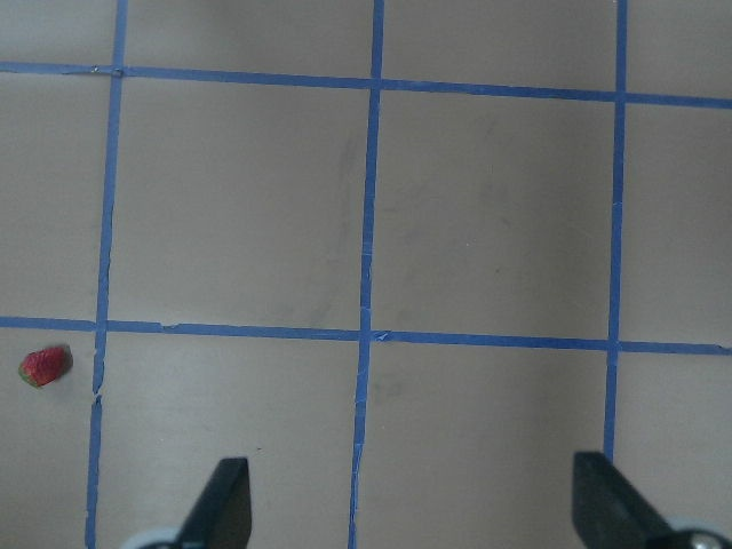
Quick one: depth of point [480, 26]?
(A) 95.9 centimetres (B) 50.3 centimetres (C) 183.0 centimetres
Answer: B
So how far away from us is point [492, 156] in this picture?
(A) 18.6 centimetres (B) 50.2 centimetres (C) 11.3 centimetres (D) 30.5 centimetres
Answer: B
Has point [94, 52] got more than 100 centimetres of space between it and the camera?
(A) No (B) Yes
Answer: A
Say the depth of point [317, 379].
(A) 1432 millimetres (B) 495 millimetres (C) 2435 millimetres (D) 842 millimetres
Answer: B
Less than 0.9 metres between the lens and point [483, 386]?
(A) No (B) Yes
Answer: B
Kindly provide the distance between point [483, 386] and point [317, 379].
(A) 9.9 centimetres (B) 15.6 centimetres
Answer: B
